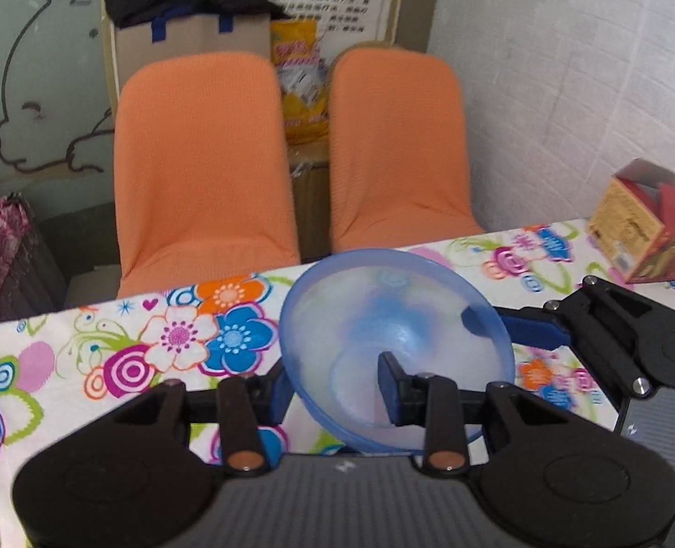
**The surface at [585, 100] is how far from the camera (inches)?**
21.4

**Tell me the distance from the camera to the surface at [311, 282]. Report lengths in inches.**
5.8

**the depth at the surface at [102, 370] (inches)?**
9.2

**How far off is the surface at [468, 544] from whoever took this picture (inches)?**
1.5

